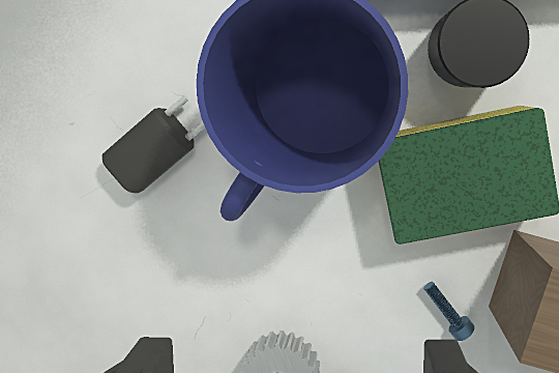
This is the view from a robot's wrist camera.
the cylinder horizontal side vs hand: right
fingertip distance (the plug) (mm): 224
sideways and up-down end effector shift to the gear (mm; positive means right and up): (-26, -113)
shift to point the fingers at the sponge at (x=469, y=174) (mm; count right and up as positive): (+81, +12)
camera depth of the cylinder (mm): 276
the bolt sideways correction (mm; use signs: + is right): +80
gripper centering move for pixel (x=49, y=122) (mm; use signs: + is right and up): (-180, +36)
